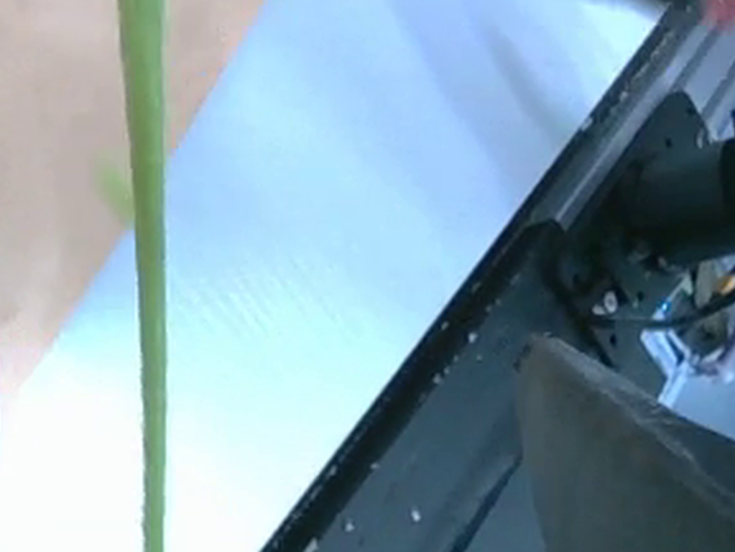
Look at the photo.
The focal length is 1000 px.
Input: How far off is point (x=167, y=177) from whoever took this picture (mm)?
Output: Close to 371mm.
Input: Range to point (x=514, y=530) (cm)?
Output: Roughly 45.5cm from the viewpoint.
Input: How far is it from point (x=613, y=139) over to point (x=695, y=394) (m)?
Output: They're about 0.150m apart.
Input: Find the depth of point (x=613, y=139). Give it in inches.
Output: I'd say 22.4in.
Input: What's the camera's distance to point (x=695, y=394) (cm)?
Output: It's 58.1cm away.
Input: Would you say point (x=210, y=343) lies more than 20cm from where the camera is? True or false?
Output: true
